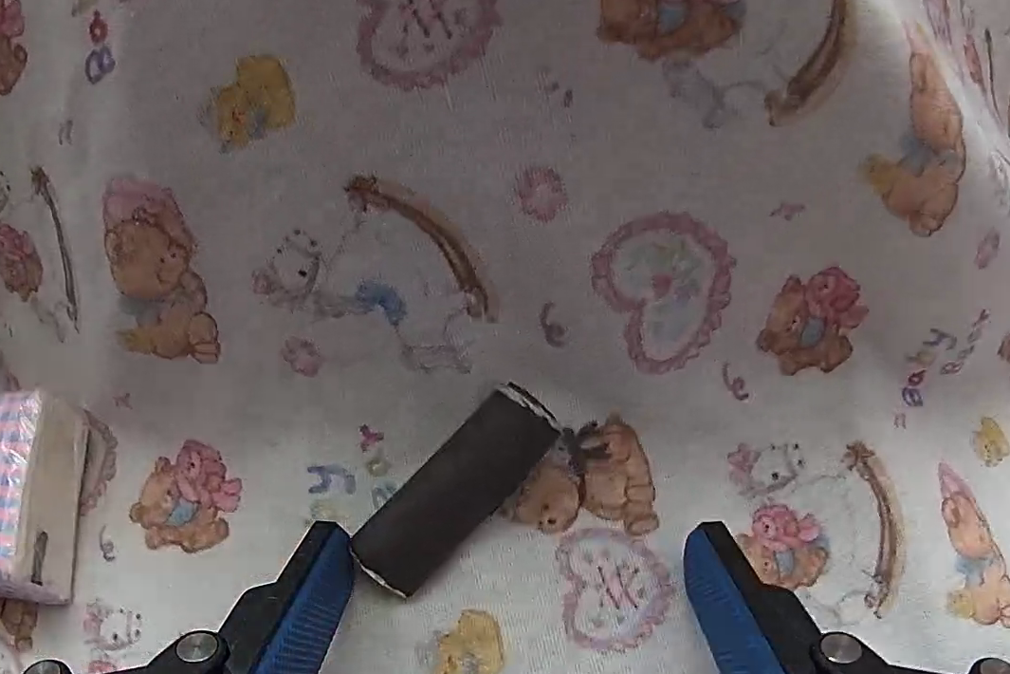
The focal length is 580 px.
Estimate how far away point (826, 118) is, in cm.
9.0
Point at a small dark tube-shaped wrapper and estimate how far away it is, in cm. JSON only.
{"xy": [486, 459], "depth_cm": 12.0}
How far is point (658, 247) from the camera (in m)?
0.115
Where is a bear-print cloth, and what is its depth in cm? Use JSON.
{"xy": [365, 83], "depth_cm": 9.0}
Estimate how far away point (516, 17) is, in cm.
8.4
